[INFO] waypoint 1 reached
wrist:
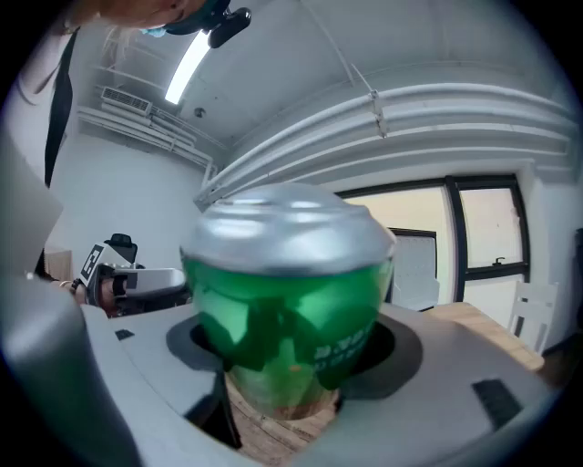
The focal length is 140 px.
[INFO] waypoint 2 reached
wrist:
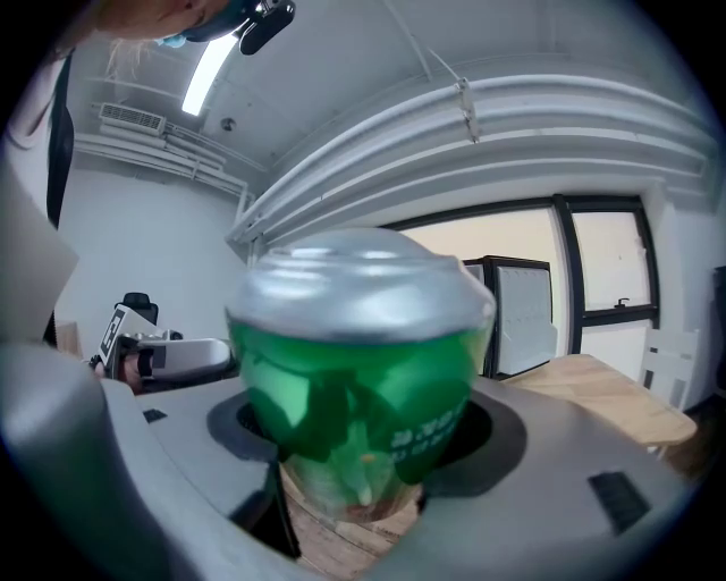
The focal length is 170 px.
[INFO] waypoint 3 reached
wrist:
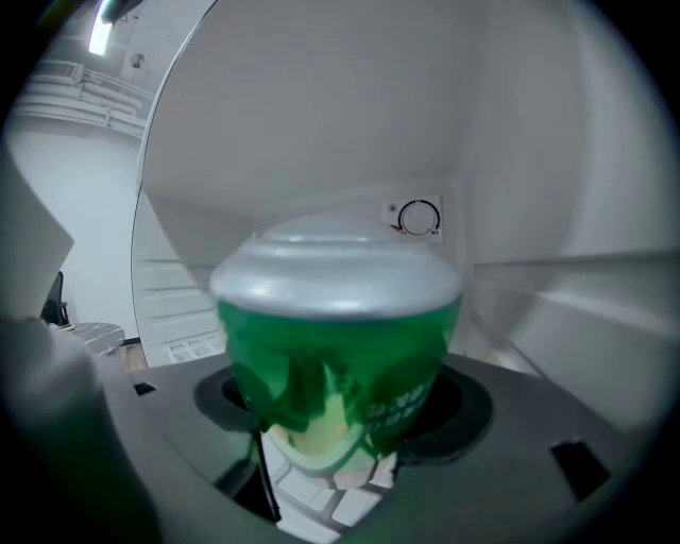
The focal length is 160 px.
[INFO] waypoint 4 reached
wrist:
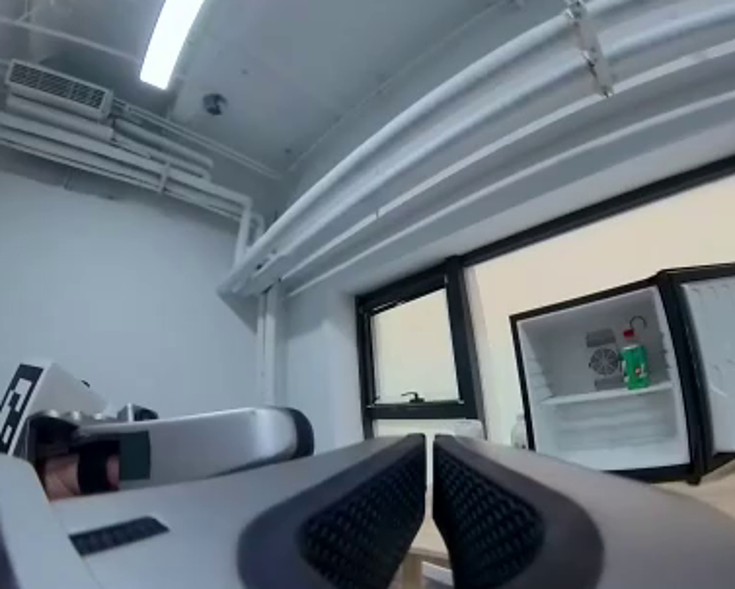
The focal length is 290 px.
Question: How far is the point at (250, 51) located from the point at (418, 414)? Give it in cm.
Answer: approximately 283 centimeters

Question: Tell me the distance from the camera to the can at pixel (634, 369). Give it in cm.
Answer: approximately 52 centimeters

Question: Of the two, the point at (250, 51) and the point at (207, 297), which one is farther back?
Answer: the point at (207, 297)

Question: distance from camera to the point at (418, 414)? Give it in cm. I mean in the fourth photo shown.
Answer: approximately 176 centimeters

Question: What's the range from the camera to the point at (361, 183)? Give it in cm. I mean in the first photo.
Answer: approximately 127 centimeters

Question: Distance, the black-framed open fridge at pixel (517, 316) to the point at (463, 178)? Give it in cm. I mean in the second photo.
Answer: approximately 95 centimeters

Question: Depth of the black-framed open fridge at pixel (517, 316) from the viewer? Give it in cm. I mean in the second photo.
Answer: approximately 51 centimeters

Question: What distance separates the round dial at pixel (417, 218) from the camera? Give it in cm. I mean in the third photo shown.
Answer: approximately 16 centimeters

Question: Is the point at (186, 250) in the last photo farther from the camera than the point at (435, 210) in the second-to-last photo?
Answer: yes

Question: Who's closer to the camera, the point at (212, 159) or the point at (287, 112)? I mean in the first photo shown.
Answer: the point at (287, 112)

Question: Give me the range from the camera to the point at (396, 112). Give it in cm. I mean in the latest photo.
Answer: approximately 188 centimeters

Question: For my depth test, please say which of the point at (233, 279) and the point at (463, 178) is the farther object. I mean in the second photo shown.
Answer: the point at (233, 279)

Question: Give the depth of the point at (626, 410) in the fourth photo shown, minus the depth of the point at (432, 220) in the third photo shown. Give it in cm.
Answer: 45 centimeters

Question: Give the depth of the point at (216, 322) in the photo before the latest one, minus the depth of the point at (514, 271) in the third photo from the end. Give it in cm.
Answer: -30 centimeters

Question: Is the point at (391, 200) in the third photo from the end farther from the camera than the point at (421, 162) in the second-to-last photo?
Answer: yes

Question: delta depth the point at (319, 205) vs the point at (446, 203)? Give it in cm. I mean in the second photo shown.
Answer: approximately 46 centimeters

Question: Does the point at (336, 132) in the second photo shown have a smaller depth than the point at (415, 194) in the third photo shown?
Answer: no

